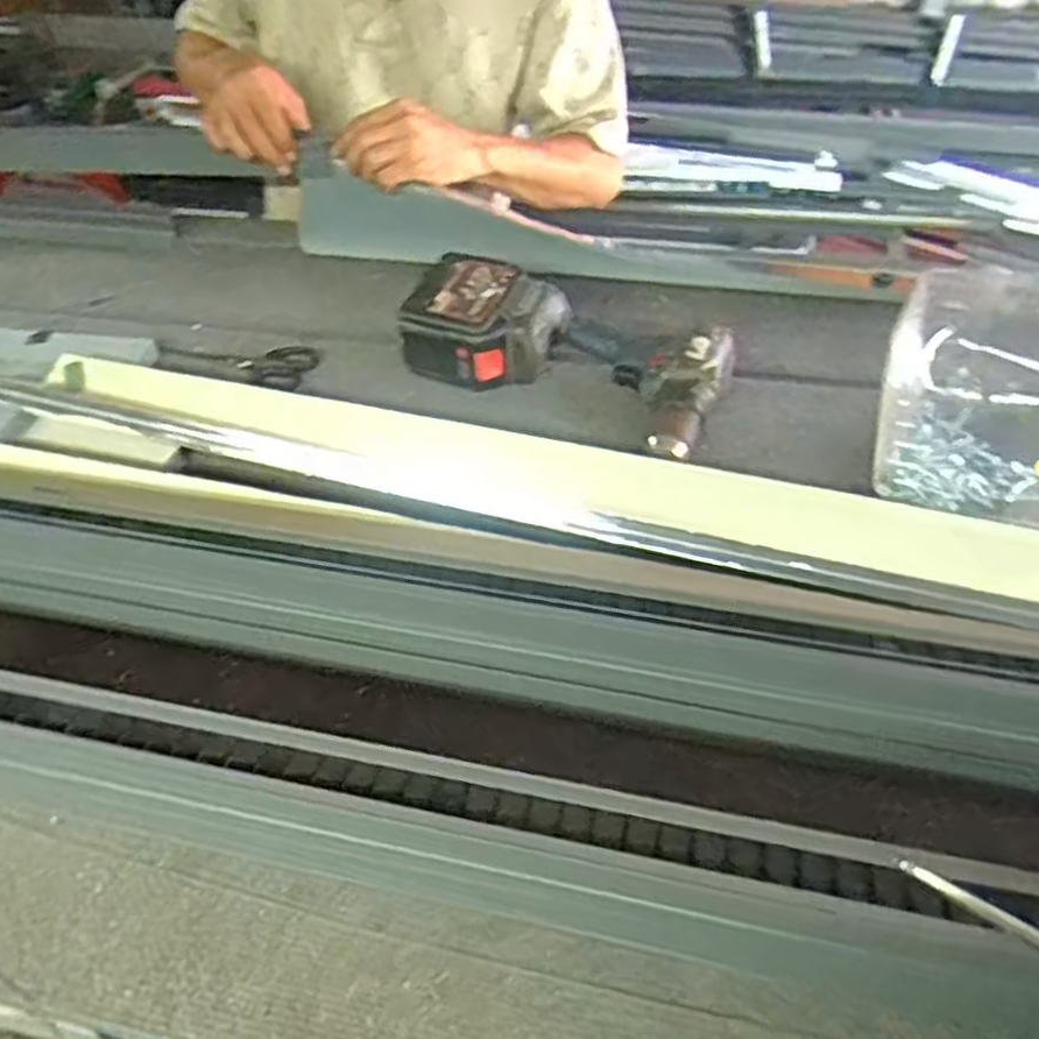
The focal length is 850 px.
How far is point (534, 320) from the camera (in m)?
0.729
